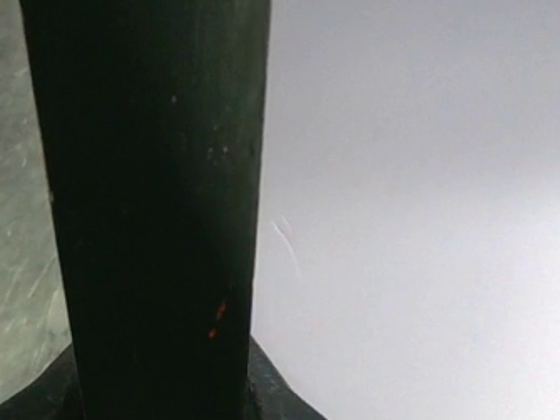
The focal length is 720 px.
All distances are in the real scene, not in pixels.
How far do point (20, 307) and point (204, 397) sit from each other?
67.7cm

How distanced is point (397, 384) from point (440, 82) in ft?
1.215

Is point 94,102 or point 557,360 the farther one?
point 557,360

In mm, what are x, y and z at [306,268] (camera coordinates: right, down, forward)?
(32, 75, 923)

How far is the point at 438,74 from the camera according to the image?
2.918 feet

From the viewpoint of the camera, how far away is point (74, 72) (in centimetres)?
6.3

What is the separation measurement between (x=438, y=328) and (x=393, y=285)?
0.247 feet

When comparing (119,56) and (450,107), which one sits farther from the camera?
(450,107)

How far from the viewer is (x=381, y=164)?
0.904 m

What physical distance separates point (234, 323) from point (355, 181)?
2.732 feet

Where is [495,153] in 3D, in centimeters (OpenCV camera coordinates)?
(25.0, -6.5, 88.2)

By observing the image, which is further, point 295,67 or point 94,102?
point 295,67

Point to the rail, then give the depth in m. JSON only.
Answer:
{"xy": [151, 134], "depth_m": 0.068}

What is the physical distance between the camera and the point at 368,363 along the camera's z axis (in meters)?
0.915

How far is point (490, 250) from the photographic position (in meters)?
0.886

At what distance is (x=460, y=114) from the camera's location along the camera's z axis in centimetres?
88.7

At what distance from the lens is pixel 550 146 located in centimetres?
87.2

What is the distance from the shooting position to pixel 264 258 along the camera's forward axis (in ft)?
3.056
